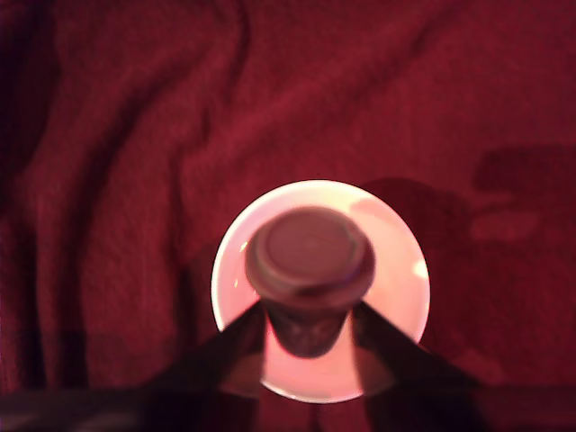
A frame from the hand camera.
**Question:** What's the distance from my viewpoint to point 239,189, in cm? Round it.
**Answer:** 24 centimeters.

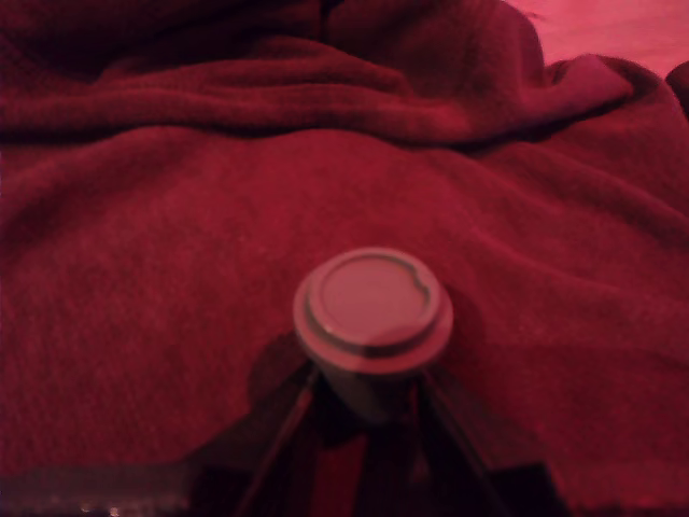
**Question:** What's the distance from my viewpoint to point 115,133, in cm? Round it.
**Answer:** 19 centimeters.

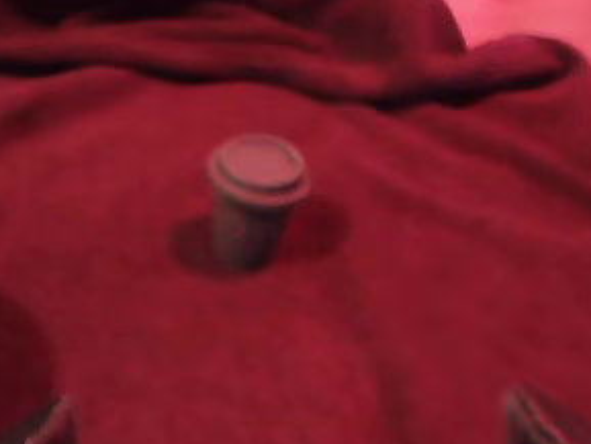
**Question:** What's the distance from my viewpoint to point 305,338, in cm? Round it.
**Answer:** 31 centimeters.

